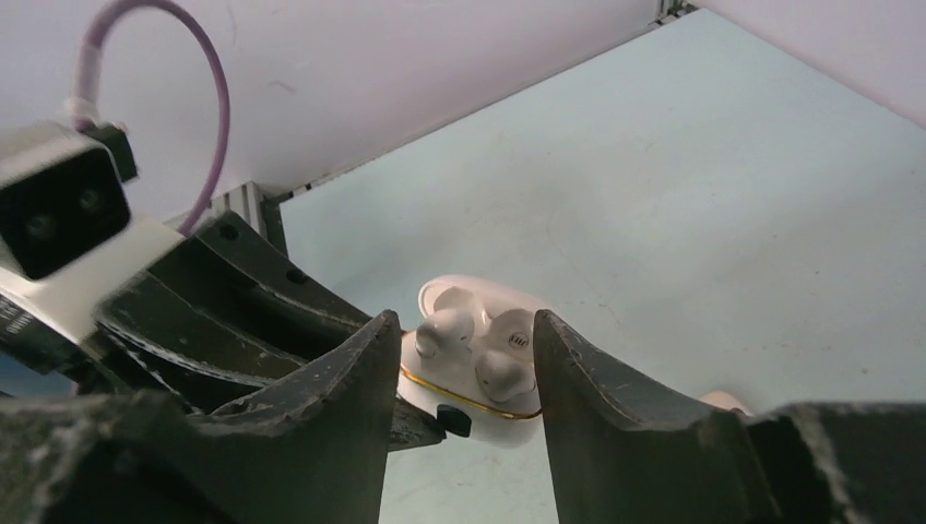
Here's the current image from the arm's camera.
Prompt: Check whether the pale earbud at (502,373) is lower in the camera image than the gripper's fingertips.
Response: yes

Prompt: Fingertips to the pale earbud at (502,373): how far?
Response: 2.1 centimeters

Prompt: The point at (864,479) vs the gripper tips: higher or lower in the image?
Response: lower

